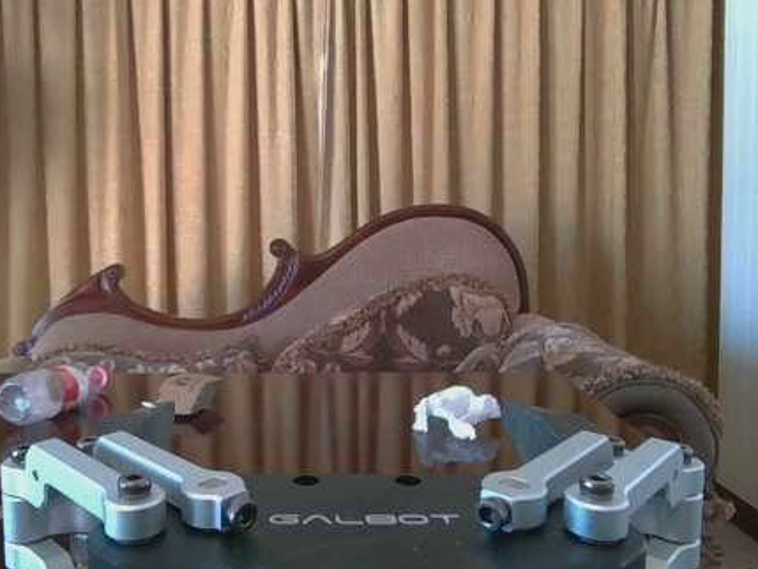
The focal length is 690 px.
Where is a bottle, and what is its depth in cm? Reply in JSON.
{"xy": [34, 396], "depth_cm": 83.7}
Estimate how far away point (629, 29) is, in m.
2.79
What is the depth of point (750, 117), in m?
2.23
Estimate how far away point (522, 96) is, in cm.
279.8
